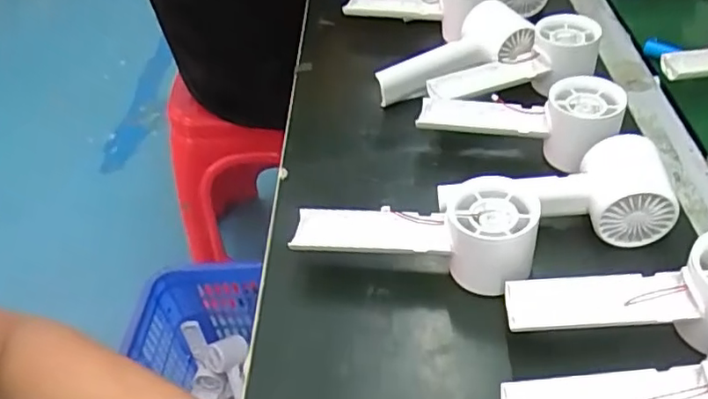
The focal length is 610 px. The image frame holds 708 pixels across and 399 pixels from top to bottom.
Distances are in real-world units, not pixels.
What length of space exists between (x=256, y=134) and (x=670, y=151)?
2.491 ft

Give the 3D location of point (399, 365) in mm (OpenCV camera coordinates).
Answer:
(27, 97, 353)

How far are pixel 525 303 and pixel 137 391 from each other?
216mm

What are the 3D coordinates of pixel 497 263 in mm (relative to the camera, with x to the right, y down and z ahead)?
(88, 39, 366)

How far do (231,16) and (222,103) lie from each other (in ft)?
0.79

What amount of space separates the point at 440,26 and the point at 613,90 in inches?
9.12

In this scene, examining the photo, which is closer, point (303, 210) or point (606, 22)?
point (303, 210)

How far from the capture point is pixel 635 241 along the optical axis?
39.9cm

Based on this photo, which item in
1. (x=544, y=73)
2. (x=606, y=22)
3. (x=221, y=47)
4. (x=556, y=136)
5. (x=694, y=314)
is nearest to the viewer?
(x=694, y=314)

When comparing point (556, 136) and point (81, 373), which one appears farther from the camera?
point (556, 136)

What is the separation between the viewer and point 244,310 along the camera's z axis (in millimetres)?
1139

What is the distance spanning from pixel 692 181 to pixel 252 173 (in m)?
1.28

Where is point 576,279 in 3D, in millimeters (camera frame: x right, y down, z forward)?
(133, 48, 352)

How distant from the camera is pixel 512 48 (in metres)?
0.55

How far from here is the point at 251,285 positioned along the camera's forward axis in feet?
3.60

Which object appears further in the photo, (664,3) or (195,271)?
(195,271)

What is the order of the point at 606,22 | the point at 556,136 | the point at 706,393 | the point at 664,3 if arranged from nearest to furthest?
the point at 706,393 < the point at 556,136 < the point at 606,22 < the point at 664,3

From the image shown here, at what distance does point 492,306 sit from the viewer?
38.1cm

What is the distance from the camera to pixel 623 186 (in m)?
0.38

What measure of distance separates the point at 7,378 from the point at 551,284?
29.7 cm

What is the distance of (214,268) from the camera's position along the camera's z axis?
1080mm

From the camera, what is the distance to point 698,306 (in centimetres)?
32.0

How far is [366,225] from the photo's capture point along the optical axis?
420 millimetres
